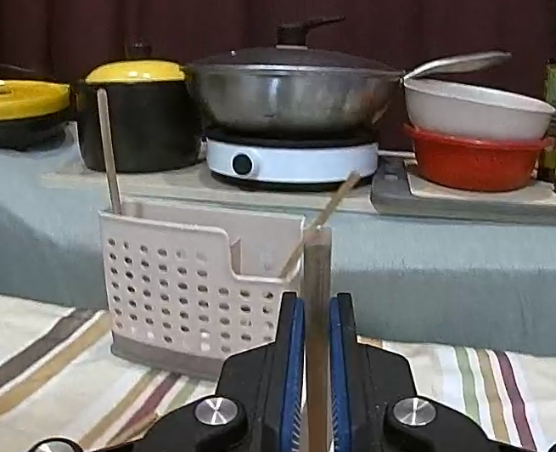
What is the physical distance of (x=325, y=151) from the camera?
26.04 inches

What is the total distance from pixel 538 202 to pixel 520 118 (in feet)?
0.369

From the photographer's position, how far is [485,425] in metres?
0.390

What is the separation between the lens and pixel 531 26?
0.939m

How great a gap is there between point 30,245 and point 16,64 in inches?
30.13

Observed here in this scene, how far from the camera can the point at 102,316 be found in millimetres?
577

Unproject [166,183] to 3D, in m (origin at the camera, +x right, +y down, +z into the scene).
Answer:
(-0.162, -0.060, 0.751)

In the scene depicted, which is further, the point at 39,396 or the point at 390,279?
the point at 390,279

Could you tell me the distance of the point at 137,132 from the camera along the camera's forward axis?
0.776 meters

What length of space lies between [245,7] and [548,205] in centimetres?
79.8

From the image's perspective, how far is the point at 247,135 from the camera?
0.684 m

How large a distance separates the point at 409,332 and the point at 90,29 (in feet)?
3.336

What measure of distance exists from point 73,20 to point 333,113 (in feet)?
2.769

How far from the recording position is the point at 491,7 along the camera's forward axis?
3.100 ft

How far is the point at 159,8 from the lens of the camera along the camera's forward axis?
3.681ft

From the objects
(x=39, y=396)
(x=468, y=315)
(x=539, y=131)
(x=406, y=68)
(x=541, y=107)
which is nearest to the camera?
(x=39, y=396)

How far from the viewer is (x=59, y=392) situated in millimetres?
427

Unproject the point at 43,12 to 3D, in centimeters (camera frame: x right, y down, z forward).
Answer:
(-61.4, -53.2, 117.0)

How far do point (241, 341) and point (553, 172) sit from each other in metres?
0.555

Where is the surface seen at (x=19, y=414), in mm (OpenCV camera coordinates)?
(-219, 161, 384)

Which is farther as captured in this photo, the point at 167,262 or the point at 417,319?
the point at 417,319

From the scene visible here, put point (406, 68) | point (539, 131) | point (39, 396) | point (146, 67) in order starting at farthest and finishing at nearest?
point (406, 68), point (146, 67), point (539, 131), point (39, 396)

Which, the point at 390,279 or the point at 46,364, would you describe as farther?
the point at 390,279
